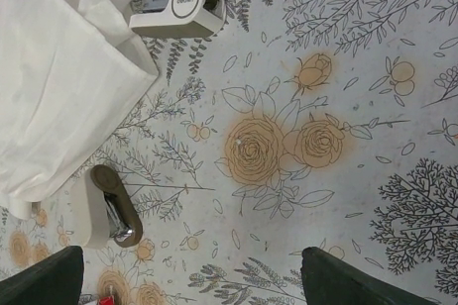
lateral correction for the big white pleated cloth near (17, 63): 144mm to the left
the stapler near (182, 3) sideways correction: 6mm to the left
